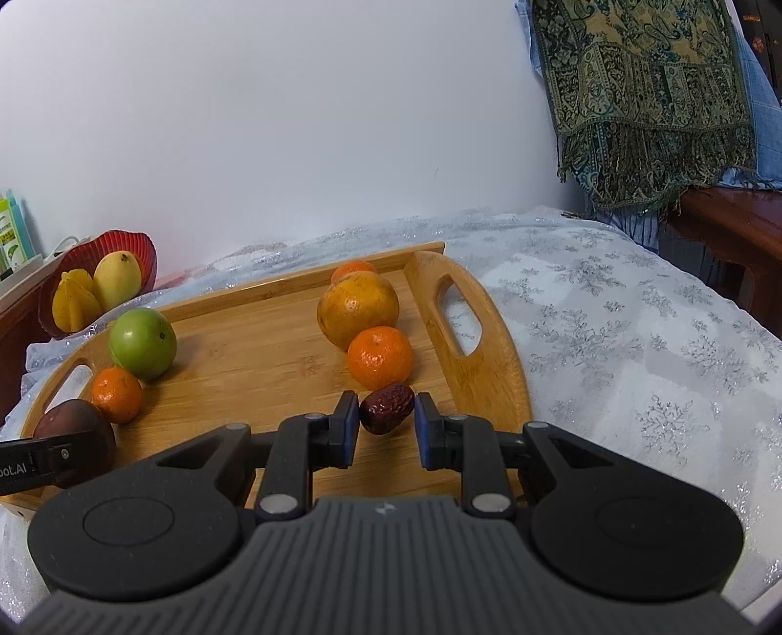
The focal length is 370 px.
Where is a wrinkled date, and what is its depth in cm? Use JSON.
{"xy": [387, 407], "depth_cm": 13.9}
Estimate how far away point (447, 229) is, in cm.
45.4
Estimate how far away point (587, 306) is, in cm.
25.6
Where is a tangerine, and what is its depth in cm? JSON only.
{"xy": [380, 356], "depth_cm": 19.1}
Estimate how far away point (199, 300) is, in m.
0.331
